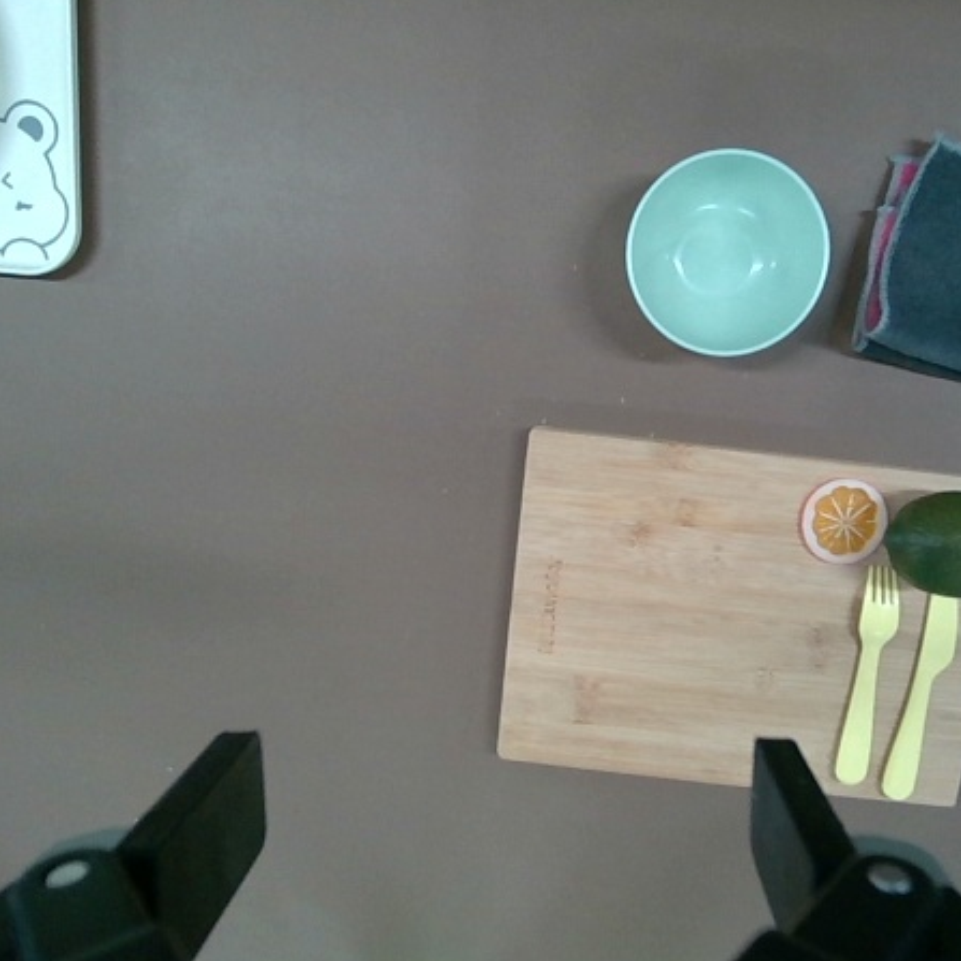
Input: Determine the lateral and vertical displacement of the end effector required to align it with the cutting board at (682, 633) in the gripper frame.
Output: right 9.1cm and down 10.9cm
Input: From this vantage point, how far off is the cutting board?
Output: 57.1cm
